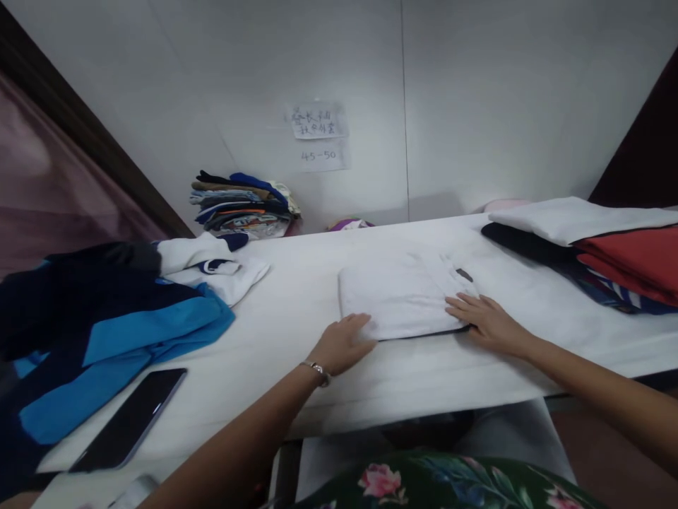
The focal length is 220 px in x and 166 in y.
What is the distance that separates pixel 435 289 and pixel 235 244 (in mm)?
845

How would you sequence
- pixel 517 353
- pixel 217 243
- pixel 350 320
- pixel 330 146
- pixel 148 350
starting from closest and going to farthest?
pixel 517 353, pixel 350 320, pixel 148 350, pixel 217 243, pixel 330 146

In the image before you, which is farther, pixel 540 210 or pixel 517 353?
pixel 540 210

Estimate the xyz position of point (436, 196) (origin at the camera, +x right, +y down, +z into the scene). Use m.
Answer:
(0.732, -0.571, 1.545)

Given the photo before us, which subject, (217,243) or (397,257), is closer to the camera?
(397,257)

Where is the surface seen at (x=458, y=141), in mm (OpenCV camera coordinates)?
(755, -944, 1283)

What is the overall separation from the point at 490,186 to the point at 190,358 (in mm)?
1966

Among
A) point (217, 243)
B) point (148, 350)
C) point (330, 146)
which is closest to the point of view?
point (148, 350)

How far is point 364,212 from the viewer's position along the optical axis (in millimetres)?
1535

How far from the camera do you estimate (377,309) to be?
458 mm

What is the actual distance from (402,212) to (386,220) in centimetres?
15.6

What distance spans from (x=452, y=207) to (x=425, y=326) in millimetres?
1585

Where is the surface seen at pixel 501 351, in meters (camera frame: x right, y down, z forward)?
(0.258, 0.205, 0.312)

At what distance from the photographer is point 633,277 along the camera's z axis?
1.150 feet

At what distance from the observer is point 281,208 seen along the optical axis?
4.180 ft

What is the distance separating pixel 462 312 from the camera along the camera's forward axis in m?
0.385

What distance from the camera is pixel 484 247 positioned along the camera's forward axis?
667mm

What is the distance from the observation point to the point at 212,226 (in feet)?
4.233

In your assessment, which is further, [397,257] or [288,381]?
[397,257]

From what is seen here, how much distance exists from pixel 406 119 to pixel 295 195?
87.4cm

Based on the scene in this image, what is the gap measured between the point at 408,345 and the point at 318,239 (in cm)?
67.4

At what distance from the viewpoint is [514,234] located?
68.2 cm

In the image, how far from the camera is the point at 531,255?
58.3cm
